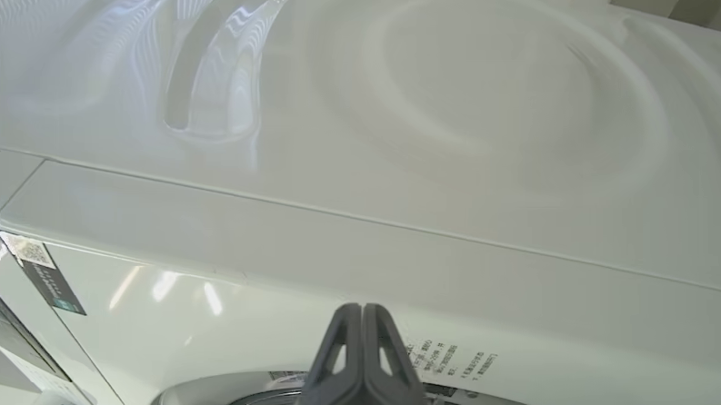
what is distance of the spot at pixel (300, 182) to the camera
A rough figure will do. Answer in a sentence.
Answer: The distance from the camera to the spot at pixel (300, 182) is 22cm.
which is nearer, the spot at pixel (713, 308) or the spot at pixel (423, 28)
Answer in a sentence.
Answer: The nearer to the camera, of the spot at pixel (713, 308) and the spot at pixel (423, 28), is the spot at pixel (713, 308).
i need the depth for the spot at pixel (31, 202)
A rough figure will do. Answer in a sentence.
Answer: The distance from the camera to the spot at pixel (31, 202) comes out to 20cm.
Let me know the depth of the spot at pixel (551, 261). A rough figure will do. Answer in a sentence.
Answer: The spot at pixel (551, 261) is at a depth of 21cm.
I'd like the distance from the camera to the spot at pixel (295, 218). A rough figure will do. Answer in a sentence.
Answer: The camera depth at the spot at pixel (295, 218) is 21cm.
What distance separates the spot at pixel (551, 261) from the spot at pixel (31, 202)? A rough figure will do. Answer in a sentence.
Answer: From the spot at pixel (551, 261) to the spot at pixel (31, 202) it is 24cm.
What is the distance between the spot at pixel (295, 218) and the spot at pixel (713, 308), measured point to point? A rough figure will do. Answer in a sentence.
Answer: From the spot at pixel (295, 218) to the spot at pixel (713, 308) it is 19cm.
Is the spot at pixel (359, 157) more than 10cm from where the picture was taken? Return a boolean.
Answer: True
